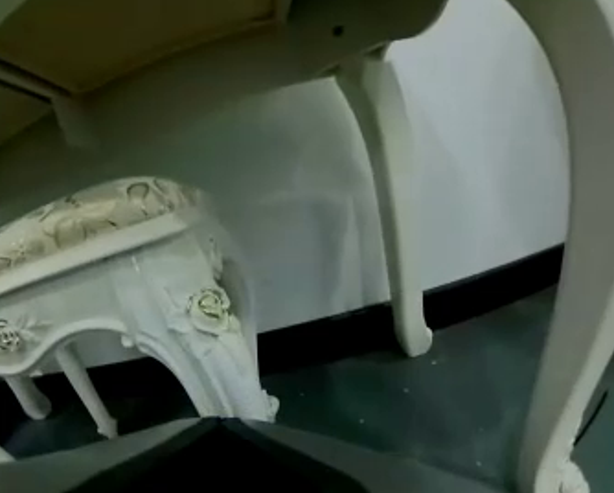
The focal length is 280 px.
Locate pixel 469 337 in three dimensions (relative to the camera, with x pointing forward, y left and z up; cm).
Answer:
(58.1, -36.1, -18.2)

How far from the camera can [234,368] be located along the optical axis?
0.145m

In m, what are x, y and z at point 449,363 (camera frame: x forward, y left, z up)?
(0.523, -0.290, -0.216)

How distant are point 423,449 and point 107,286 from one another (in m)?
0.470

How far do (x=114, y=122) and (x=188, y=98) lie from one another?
119 millimetres

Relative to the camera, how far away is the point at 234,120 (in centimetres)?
47.6

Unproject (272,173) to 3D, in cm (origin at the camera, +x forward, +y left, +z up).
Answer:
(51.4, 5.9, 13.5)

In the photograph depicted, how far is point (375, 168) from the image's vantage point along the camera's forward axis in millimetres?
485

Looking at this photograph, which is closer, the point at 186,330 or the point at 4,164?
the point at 186,330

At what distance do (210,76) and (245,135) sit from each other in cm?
13.5

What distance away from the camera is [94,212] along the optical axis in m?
0.122

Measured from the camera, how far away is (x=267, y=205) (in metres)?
0.522

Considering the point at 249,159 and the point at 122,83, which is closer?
the point at 122,83

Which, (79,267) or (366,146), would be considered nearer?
(79,267)

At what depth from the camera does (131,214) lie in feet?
0.417

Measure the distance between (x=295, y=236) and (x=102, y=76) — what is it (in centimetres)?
42.1

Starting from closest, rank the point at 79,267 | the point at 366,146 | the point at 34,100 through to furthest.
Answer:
the point at 79,267 < the point at 34,100 < the point at 366,146

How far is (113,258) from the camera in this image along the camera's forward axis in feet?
0.397

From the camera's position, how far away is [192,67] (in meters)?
0.349

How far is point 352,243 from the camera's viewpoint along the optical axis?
0.568 m

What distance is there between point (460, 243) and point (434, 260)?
0.077 meters

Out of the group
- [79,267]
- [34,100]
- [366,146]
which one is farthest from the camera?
[366,146]

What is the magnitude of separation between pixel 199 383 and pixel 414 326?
1.540 feet
